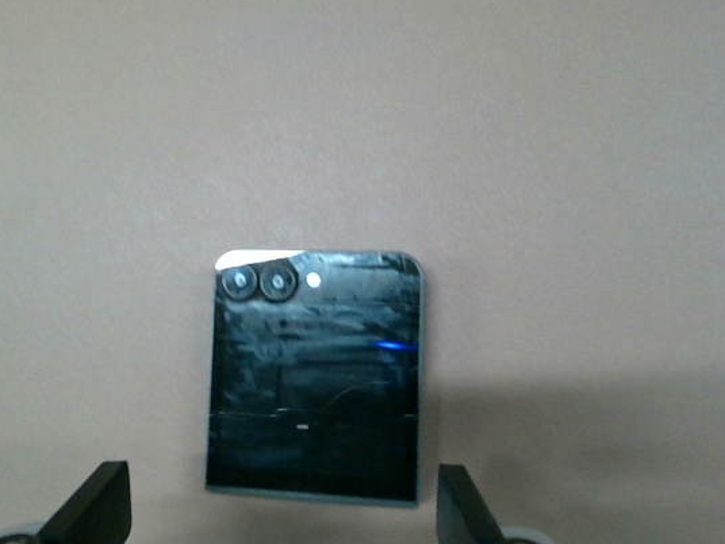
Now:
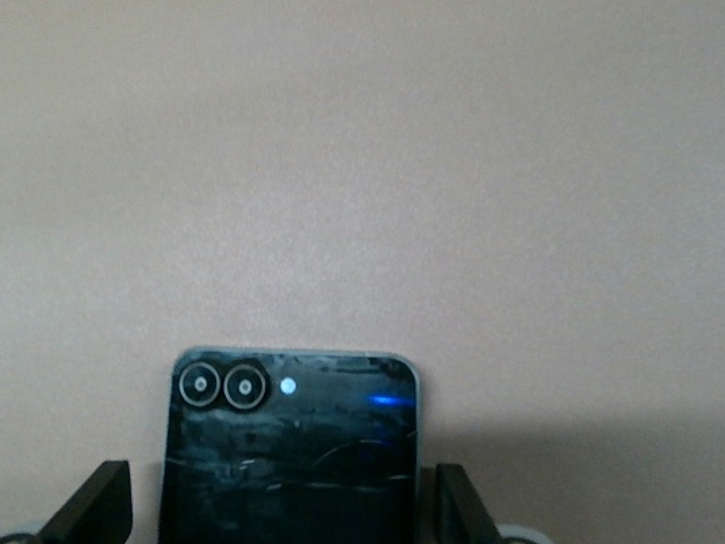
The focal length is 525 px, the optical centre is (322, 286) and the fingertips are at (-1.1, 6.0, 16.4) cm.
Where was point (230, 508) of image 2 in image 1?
[268, 380]
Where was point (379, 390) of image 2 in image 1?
[389, 282]
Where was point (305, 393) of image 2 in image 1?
[327, 286]
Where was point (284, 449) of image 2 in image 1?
[311, 332]
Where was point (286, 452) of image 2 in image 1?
[313, 334]
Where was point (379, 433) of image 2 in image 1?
[389, 317]
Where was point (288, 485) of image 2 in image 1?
[315, 360]
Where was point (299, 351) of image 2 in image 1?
[322, 251]
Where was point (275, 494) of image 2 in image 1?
[304, 368]
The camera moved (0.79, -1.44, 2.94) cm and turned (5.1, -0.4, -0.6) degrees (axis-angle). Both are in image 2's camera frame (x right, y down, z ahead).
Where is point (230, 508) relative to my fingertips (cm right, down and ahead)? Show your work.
Same point in image 1: (268, 380)
Lens distortion: small
Corrected for the turn = (268, 380) rotated by (-5.1, 0.4, 0.6) degrees = (269, 428)
Shift in y = 428 - 508 = -80 px
Pixels from centre = 428 - 286 = 142 px
Depth = (focal length * move down - pixels from centre * move ahead) / shift = (525 * (-1.44) - 142 * 2.94) / (-80) = (-756 - 417.48) / (-80) = -1173.48 / (-80) = 14.7 cm
Right of the camera = (x - centre x) * depth / focal length = (230 - 322) * 14.7 / 525 = -2.6 cm
Down from the camera = (y - centre y) * depth / focal length = (508 - 286) * 14.7 / 525 = 6.2 cm
Offset = (right, down, depth) - fingertips = (-2.6, 6.2, 14.7) - (-1.1, 6.0, 16.4) = (-1.5, 0.2, -1.7) cm
Between the fingers? yes
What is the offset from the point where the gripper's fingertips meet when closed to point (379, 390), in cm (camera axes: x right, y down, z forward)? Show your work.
Same point in image 1: (389, 282)
Lens distortion: small
Corrected for the turn = (389, 282) rotated by (-5.1, 0.4, 0.6) degrees = (393, 330)
Shift in y = 330 - 390 = -60 px
Pixels from centre = 330 - 286 = 44 px
Depth = (focal length * move down - pixels from centre * move ahead) / shift = (525 * (-1.44) - 44 * 2.94) / (-60) = (-756 - 129.36) / (-60) = -885.36 / (-60) = 14.8 cm
Right of the camera = (x - centre x) * depth / focal length = (379 - 322) * 14.8 / 525 = 1.6 cm
Down from the camera = (y - centre y) * depth / focal length = (390 - 286) * 14.8 / 525 = 2.9 cm
Offset = (right, down, depth) - fingertips = (1.6, 2.9, 14.8) - (-1.1, 6.0, 16.4) = (2.7, -3.1, -1.6) cm
Between the fingers? no
